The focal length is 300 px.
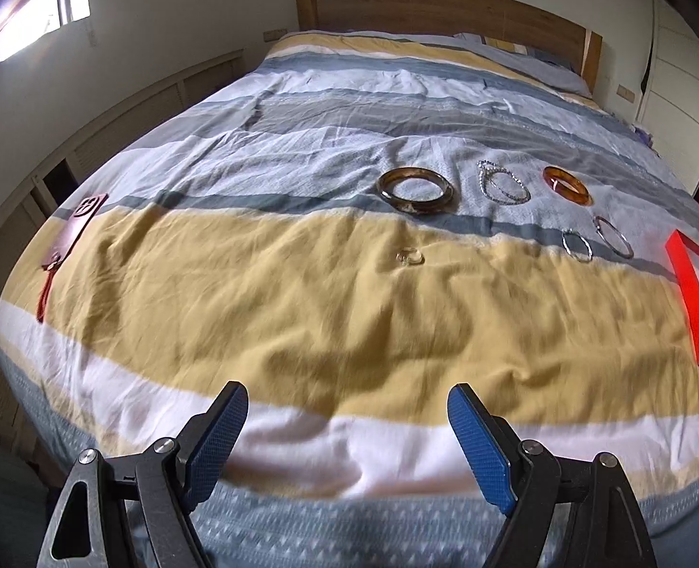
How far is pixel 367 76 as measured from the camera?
0.670m

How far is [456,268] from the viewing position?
211 mm

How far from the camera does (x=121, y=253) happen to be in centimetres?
24.3

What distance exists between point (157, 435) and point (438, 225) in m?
0.270

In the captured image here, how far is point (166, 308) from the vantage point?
20.8cm

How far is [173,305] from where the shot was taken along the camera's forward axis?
21.0cm

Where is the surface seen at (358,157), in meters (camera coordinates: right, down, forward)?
(0.010, -0.149, 0.324)

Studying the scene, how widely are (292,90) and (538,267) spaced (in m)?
0.650

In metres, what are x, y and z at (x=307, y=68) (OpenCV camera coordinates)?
(-0.142, -0.752, 0.819)

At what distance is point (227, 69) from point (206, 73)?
222 millimetres

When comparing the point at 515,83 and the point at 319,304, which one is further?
the point at 515,83

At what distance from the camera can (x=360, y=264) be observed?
219 mm

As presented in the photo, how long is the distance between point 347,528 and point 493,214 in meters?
0.283

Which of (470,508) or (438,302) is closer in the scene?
(470,508)

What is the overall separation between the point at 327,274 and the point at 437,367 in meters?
0.101

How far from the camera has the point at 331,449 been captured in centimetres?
14.5

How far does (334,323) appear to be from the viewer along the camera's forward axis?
188 mm

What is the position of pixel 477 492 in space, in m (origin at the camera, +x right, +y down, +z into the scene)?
(0.070, 0.111, 0.119)

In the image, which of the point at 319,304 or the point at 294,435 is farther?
the point at 319,304

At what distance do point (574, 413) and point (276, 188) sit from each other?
32.5 centimetres

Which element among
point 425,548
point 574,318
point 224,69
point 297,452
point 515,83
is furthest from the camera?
point 224,69

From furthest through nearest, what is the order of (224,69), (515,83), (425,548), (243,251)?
(224,69) → (515,83) → (243,251) → (425,548)

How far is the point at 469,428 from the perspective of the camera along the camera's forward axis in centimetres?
8.6
